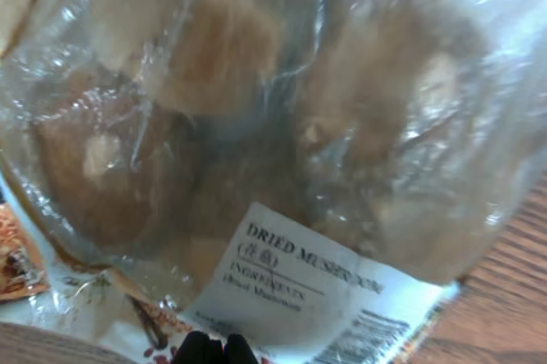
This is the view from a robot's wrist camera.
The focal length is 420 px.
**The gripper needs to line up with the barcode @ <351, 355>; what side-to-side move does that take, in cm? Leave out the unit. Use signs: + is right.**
3.2

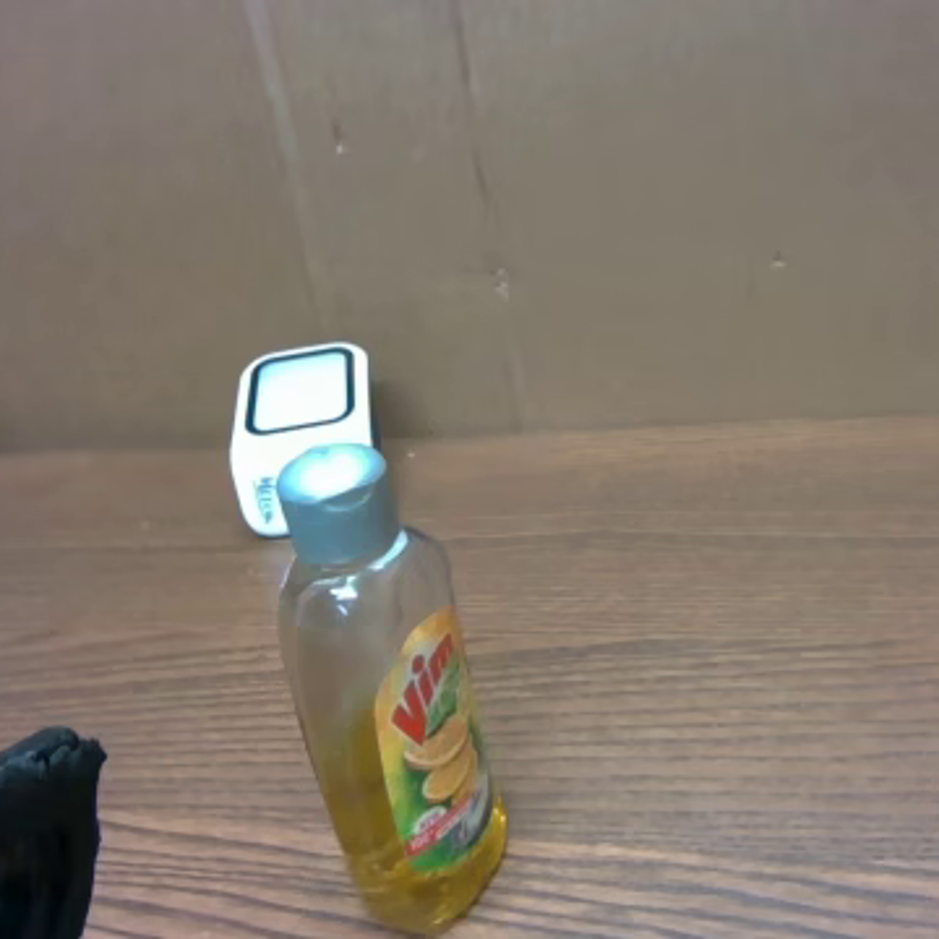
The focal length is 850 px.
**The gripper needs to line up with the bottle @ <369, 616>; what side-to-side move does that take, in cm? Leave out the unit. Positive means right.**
-5.0

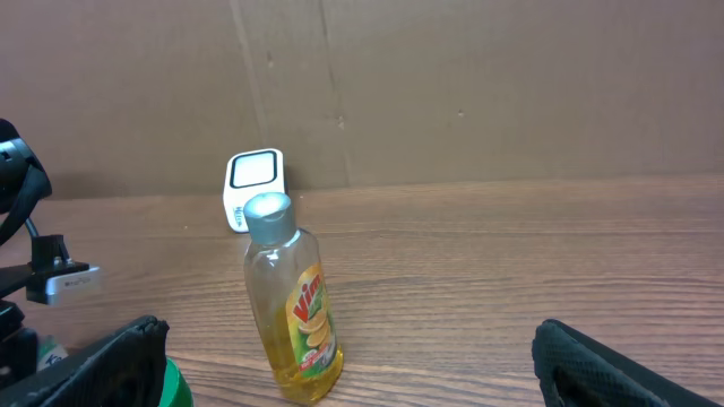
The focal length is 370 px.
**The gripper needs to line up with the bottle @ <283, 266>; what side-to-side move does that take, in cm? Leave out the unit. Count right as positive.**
-5.0

